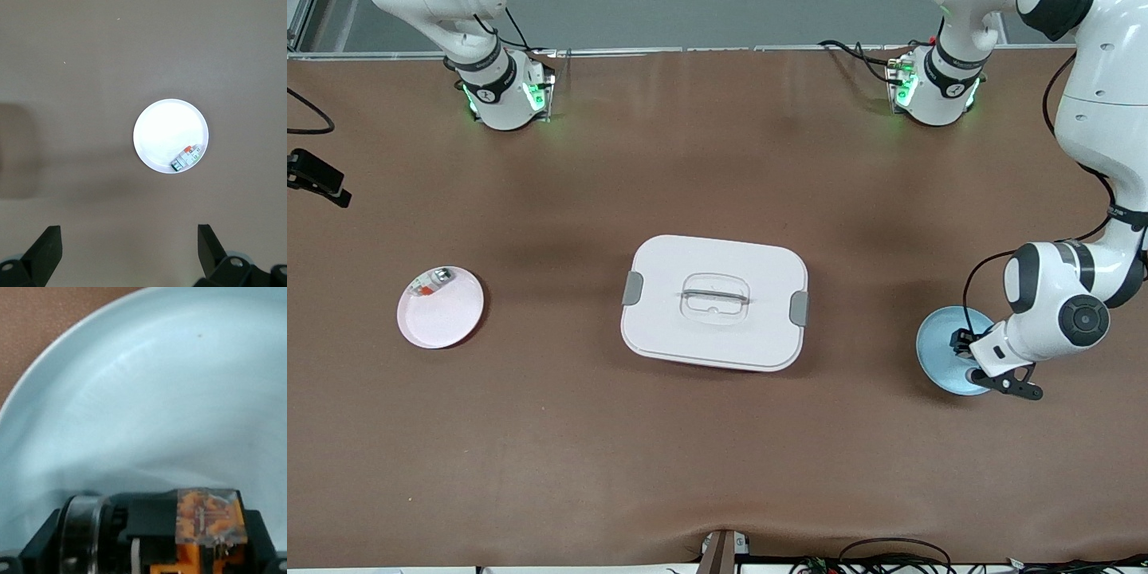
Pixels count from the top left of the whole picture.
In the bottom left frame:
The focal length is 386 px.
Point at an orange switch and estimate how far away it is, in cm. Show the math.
Position in the image: (197, 533)
Edges: (175, 533), (245, 559)
Apparent span = √((245 - 175)² + (559 - 533)²) = 75 px
Physical span ≈ 2.5 cm
Depth = focal length · physical span / apparent span = 386 · 2.5 / 75 = 12.9 cm
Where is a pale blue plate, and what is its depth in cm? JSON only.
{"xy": [256, 390], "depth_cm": 14.1}
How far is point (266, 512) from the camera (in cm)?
15.4
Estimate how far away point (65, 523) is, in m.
0.13
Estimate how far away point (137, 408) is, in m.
0.14
